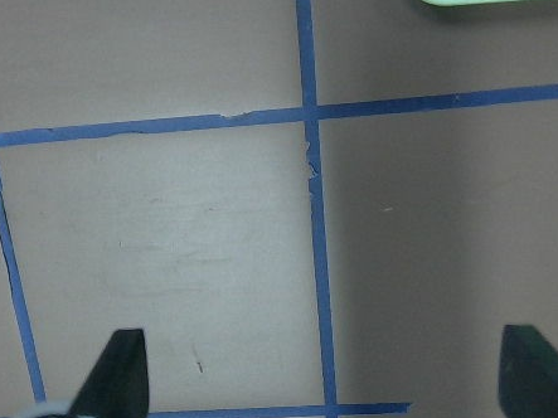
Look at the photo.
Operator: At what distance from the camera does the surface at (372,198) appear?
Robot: Close to 42 cm.
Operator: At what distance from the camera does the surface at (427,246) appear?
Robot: Close to 43 cm.
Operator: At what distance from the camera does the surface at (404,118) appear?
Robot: Close to 41 cm.
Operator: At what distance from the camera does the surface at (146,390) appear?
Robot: Close to 15 cm.
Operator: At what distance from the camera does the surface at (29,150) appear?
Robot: Close to 43 cm.
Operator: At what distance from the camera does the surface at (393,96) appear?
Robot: Close to 40 cm.
